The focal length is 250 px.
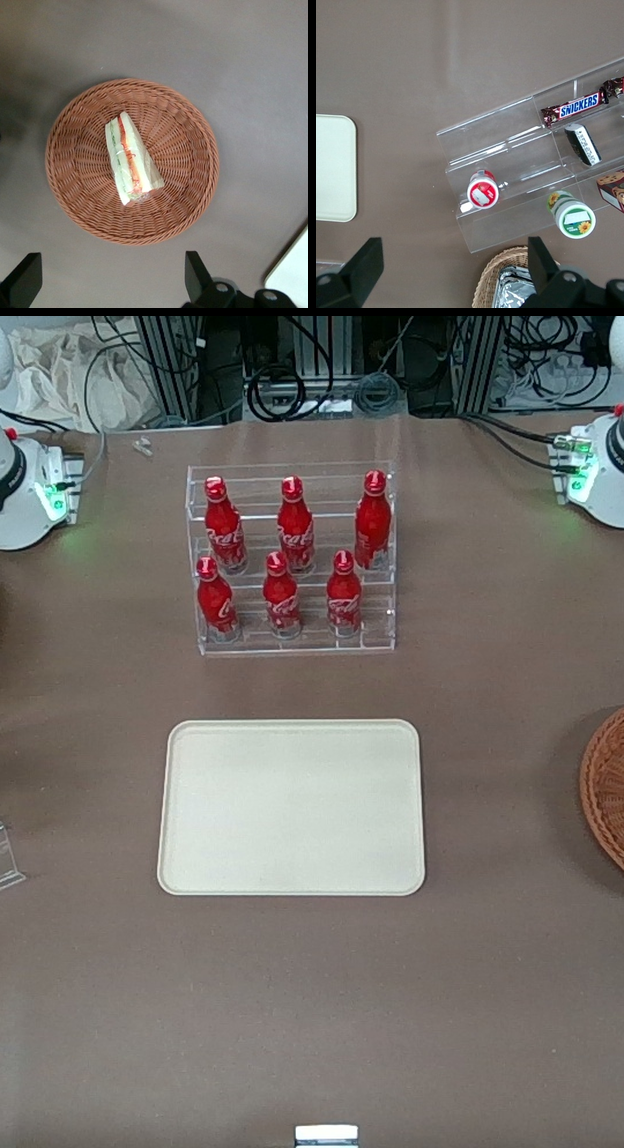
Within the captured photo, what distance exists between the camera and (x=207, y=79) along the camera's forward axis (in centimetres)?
42.9

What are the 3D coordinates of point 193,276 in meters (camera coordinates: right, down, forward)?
(0.020, 0.063, 0.127)

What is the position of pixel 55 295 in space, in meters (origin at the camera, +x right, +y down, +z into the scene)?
(-0.225, 0.325, 0.559)

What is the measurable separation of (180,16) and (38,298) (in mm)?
657

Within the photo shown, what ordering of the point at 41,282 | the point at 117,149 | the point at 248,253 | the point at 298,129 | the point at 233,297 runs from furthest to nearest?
the point at 248,253
the point at 298,129
the point at 117,149
the point at 41,282
the point at 233,297

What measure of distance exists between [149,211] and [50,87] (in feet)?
0.959

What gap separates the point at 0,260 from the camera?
54.0cm

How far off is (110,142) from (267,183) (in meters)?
0.304

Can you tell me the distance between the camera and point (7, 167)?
481 mm

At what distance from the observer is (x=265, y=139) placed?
1.488 ft

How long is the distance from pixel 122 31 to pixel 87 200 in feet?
1.005

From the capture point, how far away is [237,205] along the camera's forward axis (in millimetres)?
489

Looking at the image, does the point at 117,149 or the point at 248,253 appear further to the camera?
the point at 248,253

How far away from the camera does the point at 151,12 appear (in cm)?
40.5

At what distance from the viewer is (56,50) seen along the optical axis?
42.3 cm

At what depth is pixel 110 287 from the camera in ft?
1.799

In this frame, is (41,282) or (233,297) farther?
(41,282)

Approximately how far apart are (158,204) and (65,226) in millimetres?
204

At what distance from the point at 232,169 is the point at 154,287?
12.33 inches

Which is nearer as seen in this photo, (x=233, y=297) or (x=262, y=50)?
(x=233, y=297)

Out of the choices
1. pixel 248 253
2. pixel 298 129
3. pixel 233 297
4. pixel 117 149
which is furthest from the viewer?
pixel 248 253

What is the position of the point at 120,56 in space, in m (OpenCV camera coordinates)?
(-0.057, -0.165, 0.423)

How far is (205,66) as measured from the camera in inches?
16.68
